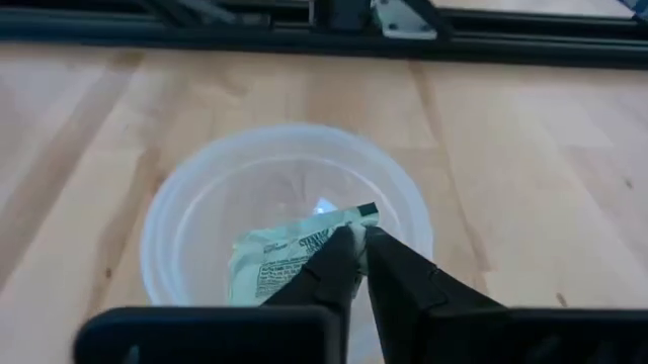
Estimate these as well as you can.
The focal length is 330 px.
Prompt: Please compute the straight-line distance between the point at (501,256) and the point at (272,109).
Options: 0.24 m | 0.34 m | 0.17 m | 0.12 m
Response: 0.17 m

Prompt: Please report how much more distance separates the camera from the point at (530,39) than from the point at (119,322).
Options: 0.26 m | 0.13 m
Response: 0.26 m

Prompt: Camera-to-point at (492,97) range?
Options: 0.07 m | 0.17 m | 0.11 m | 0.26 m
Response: 0.26 m

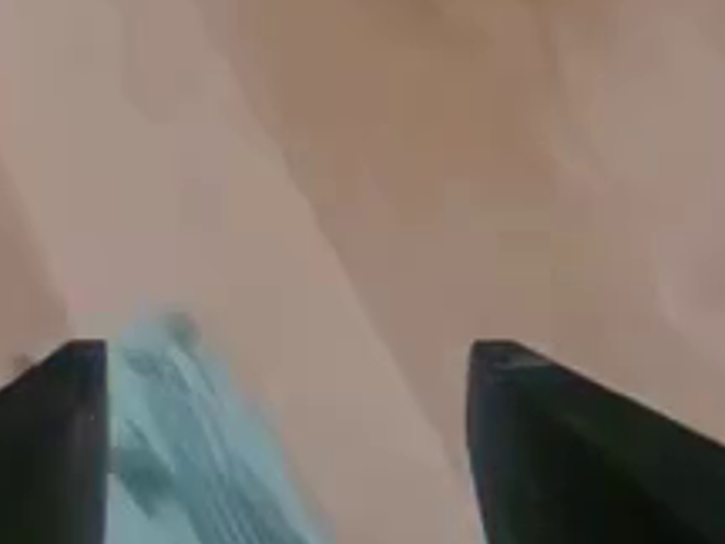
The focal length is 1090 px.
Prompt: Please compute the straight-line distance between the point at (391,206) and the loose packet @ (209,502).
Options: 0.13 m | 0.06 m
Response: 0.06 m

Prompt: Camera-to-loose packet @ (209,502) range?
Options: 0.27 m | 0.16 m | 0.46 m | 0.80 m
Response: 0.16 m

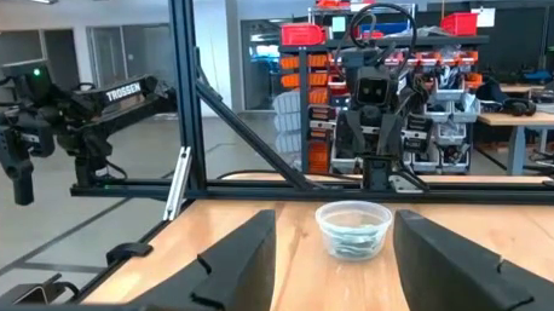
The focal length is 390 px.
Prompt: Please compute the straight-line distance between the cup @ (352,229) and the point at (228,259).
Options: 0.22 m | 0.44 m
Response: 0.44 m

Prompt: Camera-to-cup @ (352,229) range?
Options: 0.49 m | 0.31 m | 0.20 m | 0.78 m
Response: 0.49 m

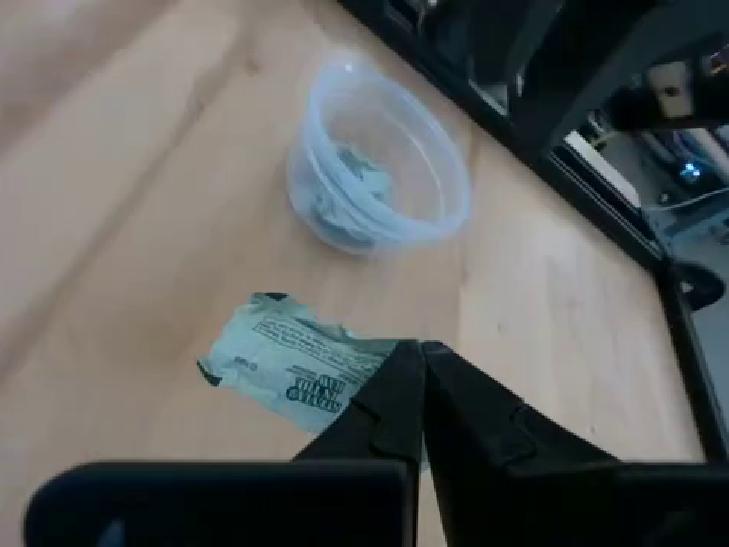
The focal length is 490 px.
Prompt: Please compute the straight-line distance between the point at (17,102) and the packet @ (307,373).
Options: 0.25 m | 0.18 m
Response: 0.18 m

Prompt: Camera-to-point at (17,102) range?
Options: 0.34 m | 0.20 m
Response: 0.20 m

